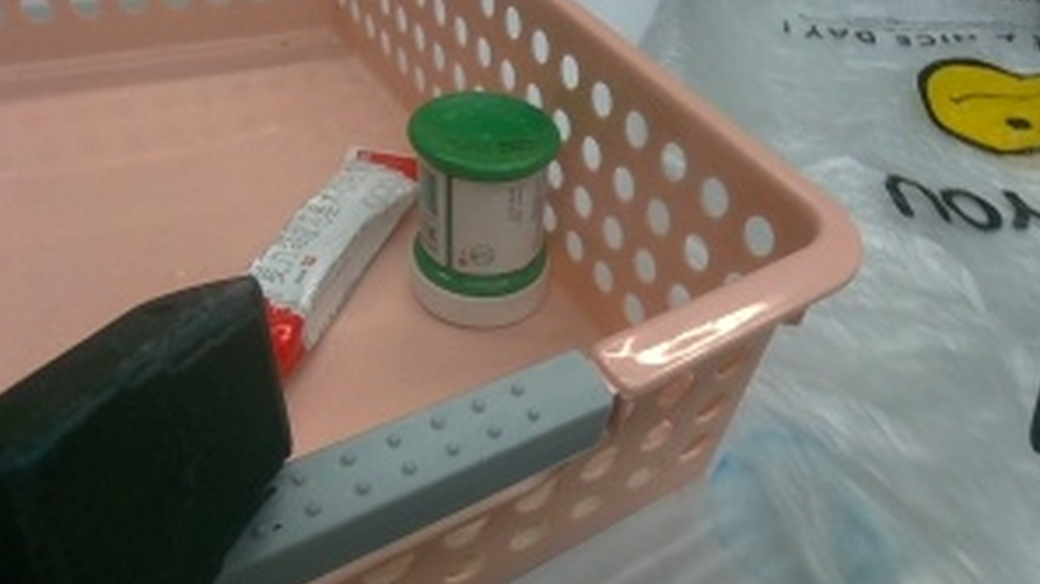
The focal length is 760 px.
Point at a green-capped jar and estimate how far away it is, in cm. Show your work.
Pixel: (484, 138)
Edges: (483, 92), (483, 323)
Span in pixels = 323 − 92 = 231 px
Actual span ≈ 6.4 cm
Depth = focal length × actual span / span in pixels = 760 × 6.4 / 231 = 21.1 cm
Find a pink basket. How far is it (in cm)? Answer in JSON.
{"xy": [141, 78], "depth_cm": 28.5}
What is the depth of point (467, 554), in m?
0.148
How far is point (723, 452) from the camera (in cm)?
21.0
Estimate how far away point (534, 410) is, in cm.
10.4
